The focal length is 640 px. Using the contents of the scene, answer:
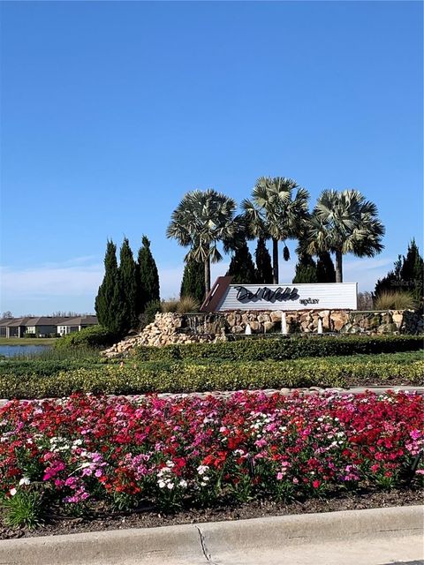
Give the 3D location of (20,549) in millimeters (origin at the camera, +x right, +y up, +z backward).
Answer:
(-1199, -1675, -3992)

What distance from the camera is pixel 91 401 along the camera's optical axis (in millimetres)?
7547

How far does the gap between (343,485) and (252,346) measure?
12697 millimetres

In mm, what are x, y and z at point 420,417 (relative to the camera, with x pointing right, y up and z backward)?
(1991, -1284, -6070)

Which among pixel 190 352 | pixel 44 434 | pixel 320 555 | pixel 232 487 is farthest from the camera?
pixel 190 352

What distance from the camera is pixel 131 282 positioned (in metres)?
32.0

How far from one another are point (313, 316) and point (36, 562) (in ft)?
72.5

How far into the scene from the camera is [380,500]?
490cm

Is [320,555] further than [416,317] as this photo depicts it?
No

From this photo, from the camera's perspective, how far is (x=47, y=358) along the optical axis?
1861cm

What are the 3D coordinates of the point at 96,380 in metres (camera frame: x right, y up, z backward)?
(-2.01, -1.71, -11.09)

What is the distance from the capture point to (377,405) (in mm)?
6691

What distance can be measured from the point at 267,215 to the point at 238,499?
30907mm

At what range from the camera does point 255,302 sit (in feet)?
83.6

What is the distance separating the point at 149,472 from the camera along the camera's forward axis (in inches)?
189

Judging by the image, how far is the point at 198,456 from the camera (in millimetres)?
5176

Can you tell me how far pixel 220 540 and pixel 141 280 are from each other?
2883 centimetres

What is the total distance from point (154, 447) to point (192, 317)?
19.5 meters

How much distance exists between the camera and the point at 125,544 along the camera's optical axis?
4.09m

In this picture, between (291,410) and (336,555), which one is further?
(291,410)

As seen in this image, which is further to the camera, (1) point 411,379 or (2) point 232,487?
(1) point 411,379

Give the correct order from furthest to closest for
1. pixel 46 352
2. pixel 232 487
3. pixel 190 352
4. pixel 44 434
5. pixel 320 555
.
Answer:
pixel 46 352, pixel 190 352, pixel 44 434, pixel 232 487, pixel 320 555

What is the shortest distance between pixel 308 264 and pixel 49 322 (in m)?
35.6
